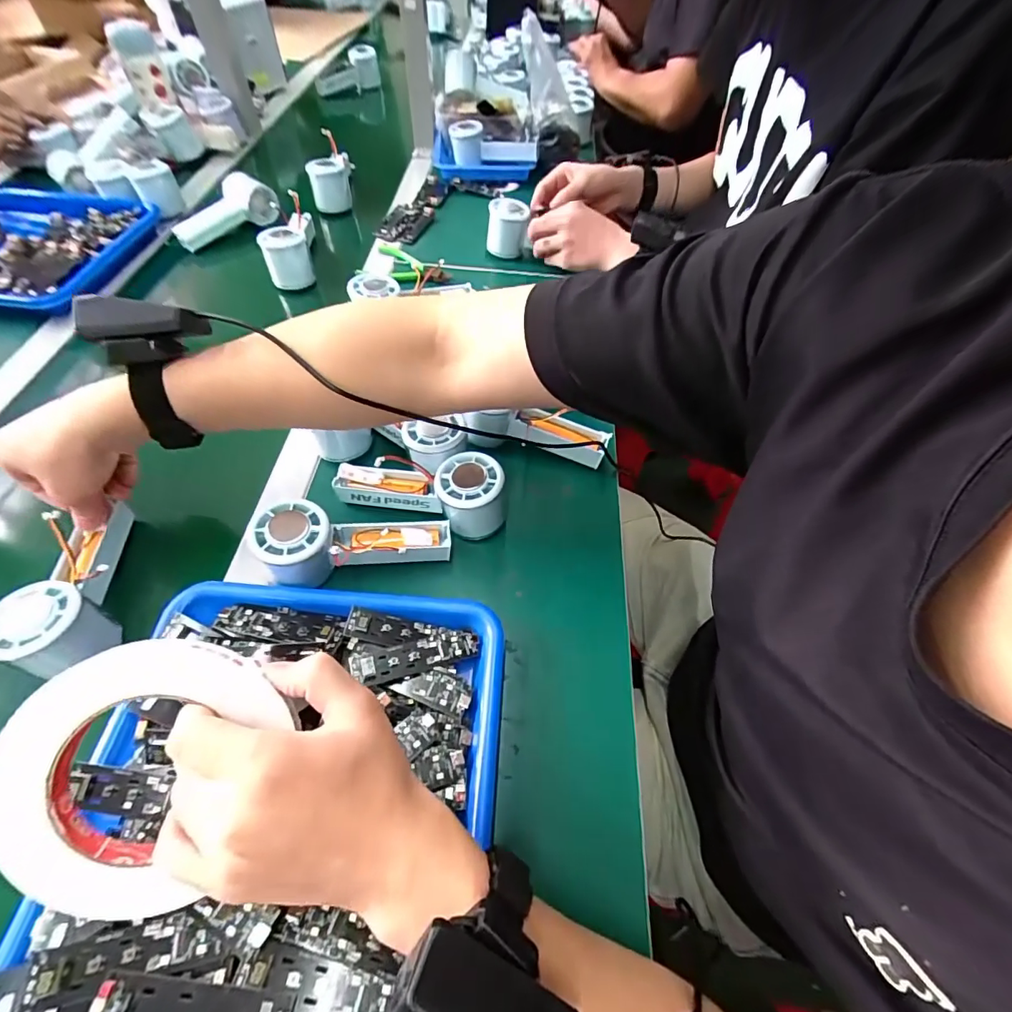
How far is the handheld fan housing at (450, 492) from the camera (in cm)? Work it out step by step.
Opposite edges: (333, 488), (504, 488)
Actual span ~ 15.1 cm
Apparent span = 504 - 333 = 171 px
Focal length ~ 480 px
Distance from the camera = focal length * actual span / apparent span = 480 * 15.1 / 171 = 42.4 cm
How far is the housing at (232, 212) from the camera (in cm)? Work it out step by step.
Opposite edges: (171, 231), (276, 194)
Actual span ~ 15.6 cm
Apparent span = sqrt((276 - 171)**2 + (231 - 194)**2) = 111 px
Distance from the camera = focal length * actual span / apparent span = 480 * 15.6 / 111 = 67.5 cm
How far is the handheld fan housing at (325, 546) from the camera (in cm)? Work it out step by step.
Opposite edges: (245, 538), (450, 557)
Actual span ~ 16.7 cm
Apparent span = sqrt((450 - 245)**2 + (557 - 538)**2) = 206 px
Distance from the camera = focal length * actual span / apparent span = 480 * 16.7 / 206 = 38.9 cm
